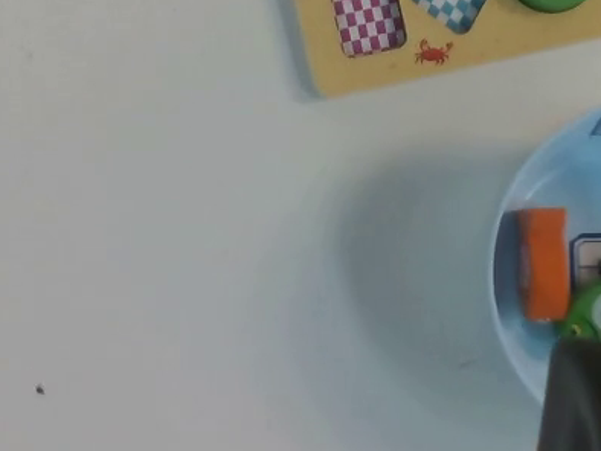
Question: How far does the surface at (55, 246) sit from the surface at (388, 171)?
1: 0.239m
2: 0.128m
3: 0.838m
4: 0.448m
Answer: 2

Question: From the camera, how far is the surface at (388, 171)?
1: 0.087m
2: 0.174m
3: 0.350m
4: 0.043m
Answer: 3

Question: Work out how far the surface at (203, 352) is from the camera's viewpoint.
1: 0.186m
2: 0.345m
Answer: 2

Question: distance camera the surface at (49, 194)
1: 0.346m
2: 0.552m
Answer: 1

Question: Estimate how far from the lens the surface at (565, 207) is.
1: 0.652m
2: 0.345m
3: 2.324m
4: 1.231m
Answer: 2

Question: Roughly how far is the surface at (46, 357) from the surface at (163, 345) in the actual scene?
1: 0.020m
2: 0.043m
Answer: 2

